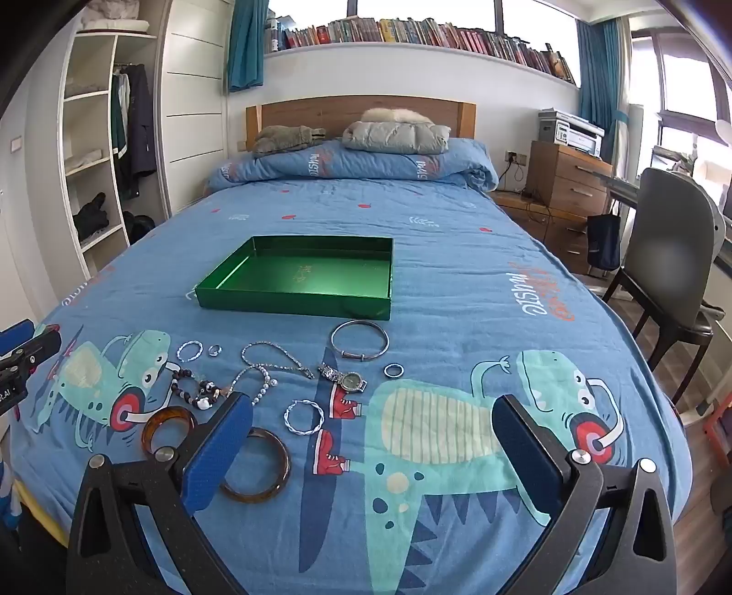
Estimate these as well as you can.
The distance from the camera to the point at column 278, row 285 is 44.2 centimeters.
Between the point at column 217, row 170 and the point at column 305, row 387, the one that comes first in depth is the point at column 305, row 387.
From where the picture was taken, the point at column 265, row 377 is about 28.5 centimeters away.
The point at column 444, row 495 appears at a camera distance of 19.6 centimeters.
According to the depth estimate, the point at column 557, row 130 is 120.0 centimeters from the camera.
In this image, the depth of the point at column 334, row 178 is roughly 132.2 centimeters.
